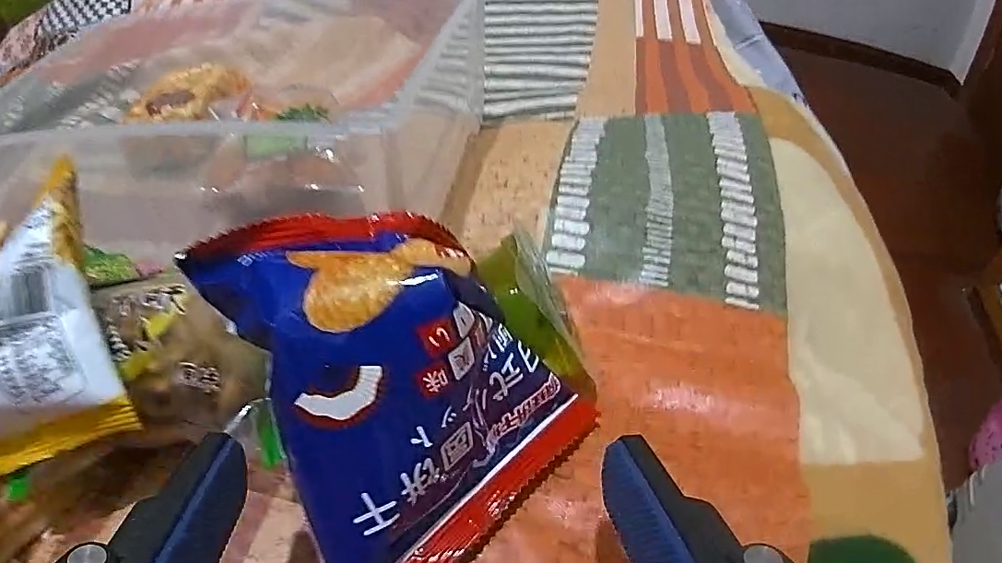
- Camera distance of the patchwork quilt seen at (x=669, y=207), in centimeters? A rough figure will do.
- 21 cm.
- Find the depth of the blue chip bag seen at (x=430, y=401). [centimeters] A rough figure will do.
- 12 cm.
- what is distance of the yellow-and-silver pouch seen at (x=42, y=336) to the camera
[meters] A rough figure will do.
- 0.13 m.
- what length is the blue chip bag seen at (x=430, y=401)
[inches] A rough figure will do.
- 4 in.
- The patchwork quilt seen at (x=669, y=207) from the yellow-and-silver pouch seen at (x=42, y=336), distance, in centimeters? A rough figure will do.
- 22 cm.
